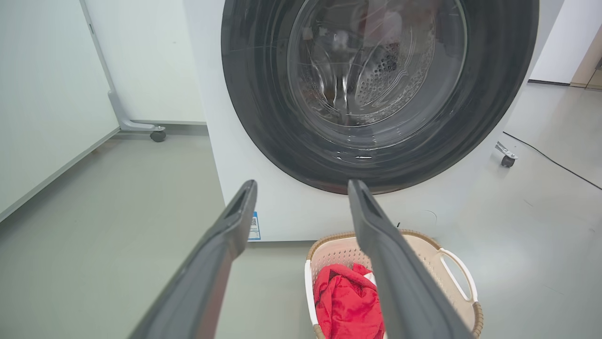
[request] More than 20 centimeters between the camera and the point at x=463, y=155?
[reply] yes
[request] What's the 3D distance the point at x=309, y=218 to the point at x=299, y=218?
[reply] I get 2.7 centimeters.
[request] how far is it the point at x=463, y=155 to the point at x=298, y=99
[reply] It comes to 35.1 centimeters.
[request] Which lies at the greater depth: the point at x=309, y=218 or the point at x=534, y=23?
[reply] The point at x=309, y=218 lies farther out.
[request] How far from the point at x=297, y=203 is the point at x=506, y=67?
[reply] Estimated: 46.6 centimeters.
[request] depth of the point at x=506, y=67
[reply] 36.2 centimeters.
[request] Of the point at x=298, y=99 and the point at x=299, y=218, which has the smaller depth?
[reply] It looks like the point at x=298, y=99 is nearer.
